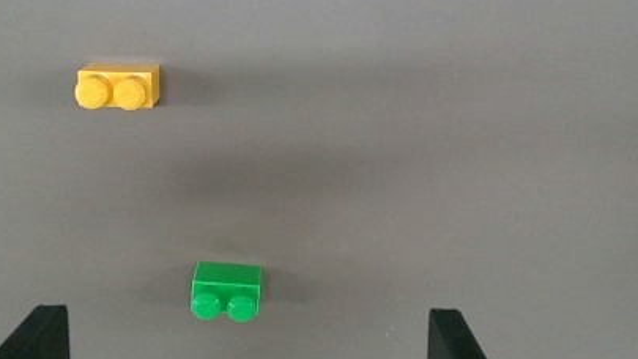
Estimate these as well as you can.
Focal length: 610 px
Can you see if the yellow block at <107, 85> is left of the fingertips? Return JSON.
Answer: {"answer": true}
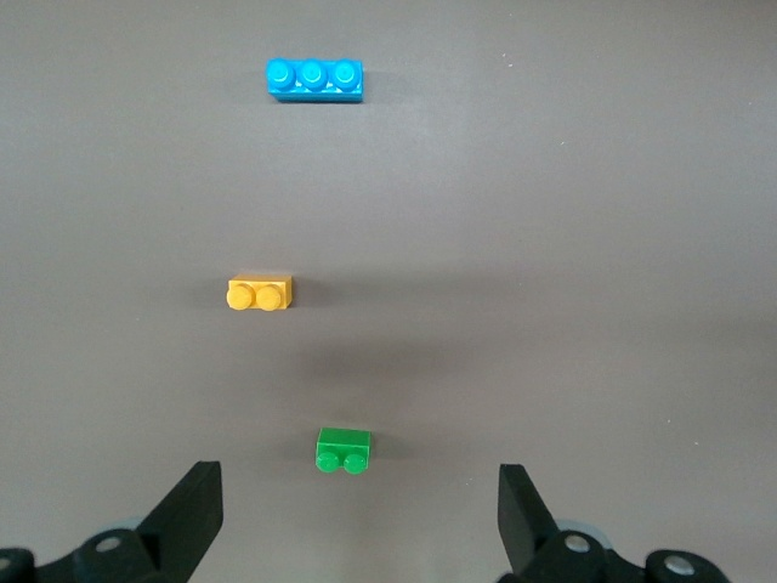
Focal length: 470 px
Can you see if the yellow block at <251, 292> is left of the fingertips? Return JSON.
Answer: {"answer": true}
